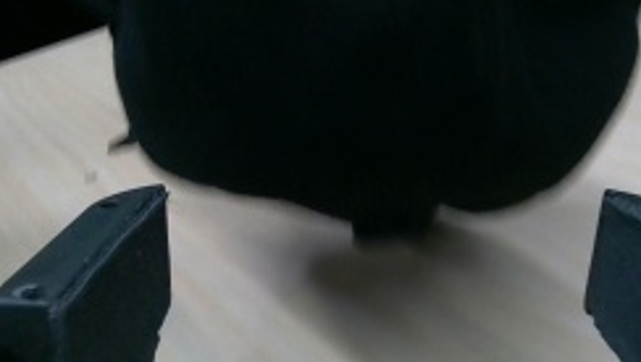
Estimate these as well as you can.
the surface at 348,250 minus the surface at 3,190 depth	-9 centimeters
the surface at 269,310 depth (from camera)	25 centimeters
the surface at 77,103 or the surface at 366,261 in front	The surface at 366,261
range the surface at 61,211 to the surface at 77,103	16 centimeters
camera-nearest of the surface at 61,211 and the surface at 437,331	The surface at 437,331
